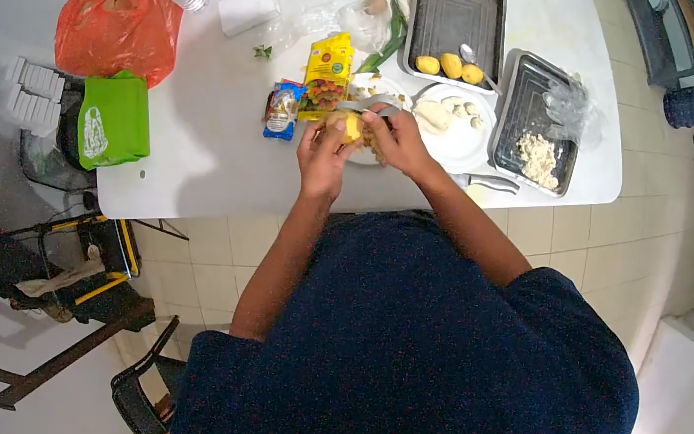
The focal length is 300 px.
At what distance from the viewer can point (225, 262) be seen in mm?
1579

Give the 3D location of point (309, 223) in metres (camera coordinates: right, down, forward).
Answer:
(-0.059, 0.009, 0.466)

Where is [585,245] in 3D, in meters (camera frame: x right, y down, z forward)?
(1.384, 0.178, 1.346)

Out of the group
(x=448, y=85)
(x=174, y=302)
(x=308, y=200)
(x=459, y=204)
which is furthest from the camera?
(x=174, y=302)

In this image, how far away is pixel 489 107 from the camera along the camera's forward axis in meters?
0.660

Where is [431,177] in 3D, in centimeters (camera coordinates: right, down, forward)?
(12.6, -5.9, 43.2)

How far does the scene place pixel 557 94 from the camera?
0.627m

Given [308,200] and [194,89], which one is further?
[194,89]

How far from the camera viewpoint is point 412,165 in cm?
43.5

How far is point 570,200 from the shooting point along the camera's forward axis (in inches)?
25.61

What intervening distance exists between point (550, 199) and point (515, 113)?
246mm

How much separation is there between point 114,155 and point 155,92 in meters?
0.232

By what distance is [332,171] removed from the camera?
0.486 m

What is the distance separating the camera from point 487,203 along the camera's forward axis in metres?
0.692

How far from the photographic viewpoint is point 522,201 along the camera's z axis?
675 millimetres

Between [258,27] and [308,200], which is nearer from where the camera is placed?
[308,200]

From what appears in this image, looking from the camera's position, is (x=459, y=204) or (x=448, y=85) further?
(x=448, y=85)

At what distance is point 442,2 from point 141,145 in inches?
37.62

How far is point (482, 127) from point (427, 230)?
1.283ft

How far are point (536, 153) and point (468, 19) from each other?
0.402 metres

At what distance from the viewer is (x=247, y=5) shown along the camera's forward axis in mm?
631

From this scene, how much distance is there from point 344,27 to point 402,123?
43.8cm

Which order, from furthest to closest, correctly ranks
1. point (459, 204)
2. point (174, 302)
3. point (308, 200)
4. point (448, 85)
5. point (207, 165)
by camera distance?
point (174, 302) > point (207, 165) > point (448, 85) > point (308, 200) > point (459, 204)
